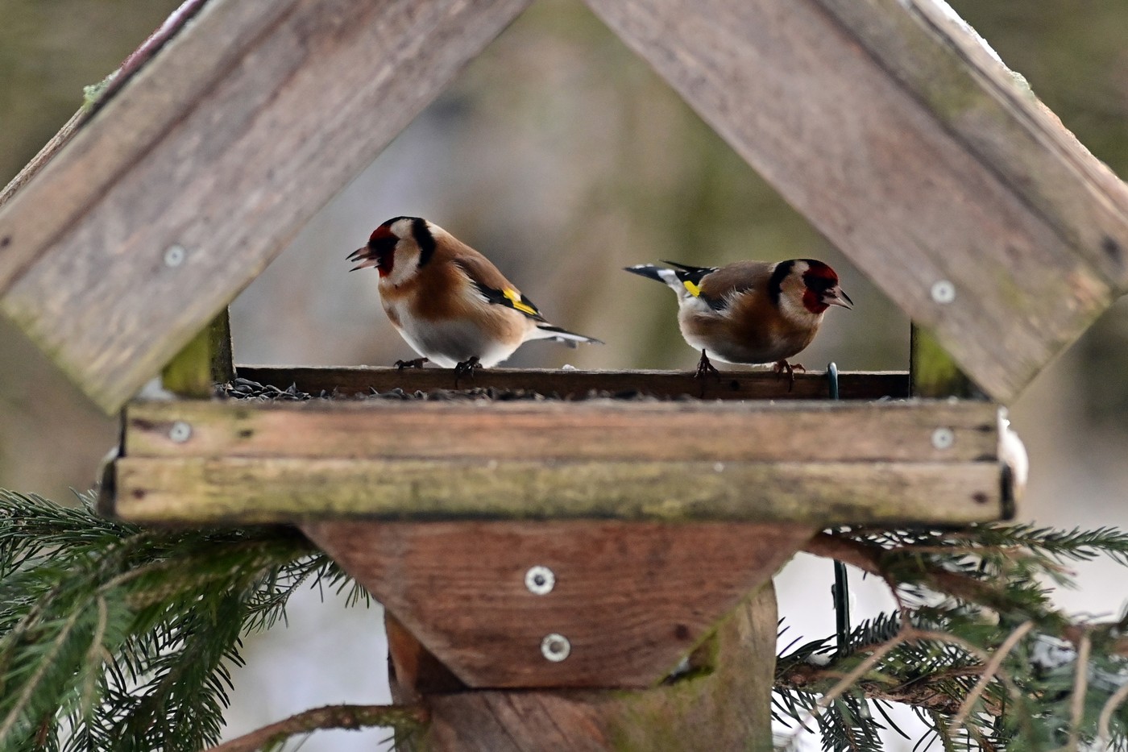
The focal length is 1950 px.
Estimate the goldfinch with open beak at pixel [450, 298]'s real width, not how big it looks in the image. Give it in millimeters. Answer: 62 mm.
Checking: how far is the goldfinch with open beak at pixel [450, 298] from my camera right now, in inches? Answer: 35.3 in.
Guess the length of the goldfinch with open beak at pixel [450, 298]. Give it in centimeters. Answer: 11.8 cm.
